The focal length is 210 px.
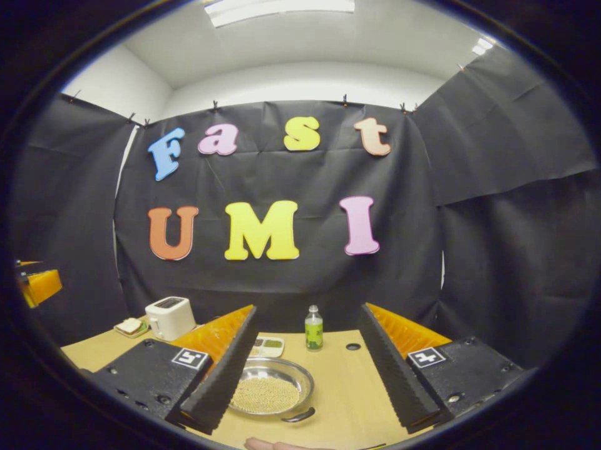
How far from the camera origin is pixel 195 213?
900 mm

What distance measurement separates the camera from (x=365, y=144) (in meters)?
1.004

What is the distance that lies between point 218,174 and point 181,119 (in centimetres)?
67.6

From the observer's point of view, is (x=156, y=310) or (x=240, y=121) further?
(x=240, y=121)

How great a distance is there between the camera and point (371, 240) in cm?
90.7

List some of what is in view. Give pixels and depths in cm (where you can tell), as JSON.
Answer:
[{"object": "steel pot", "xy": [270, 390]}, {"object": "wooden table", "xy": [342, 387]}, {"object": "toaster", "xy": [169, 317], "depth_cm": 53.6}]

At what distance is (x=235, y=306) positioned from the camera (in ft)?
2.813

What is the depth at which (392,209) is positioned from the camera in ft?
3.080

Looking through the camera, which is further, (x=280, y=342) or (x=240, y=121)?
(x=240, y=121)

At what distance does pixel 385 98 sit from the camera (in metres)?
1.331

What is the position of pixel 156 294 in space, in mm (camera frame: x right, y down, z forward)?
(-779, 415, 808)

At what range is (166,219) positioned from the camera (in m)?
0.879

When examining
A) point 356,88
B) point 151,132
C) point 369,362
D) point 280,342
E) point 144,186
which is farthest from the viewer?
point 356,88

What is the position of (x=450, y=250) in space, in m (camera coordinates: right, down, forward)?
(0.732, 0.139, 0.775)

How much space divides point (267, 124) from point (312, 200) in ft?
1.991

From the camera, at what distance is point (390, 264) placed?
891mm

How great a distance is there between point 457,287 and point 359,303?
501mm

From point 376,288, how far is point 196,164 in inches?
47.04
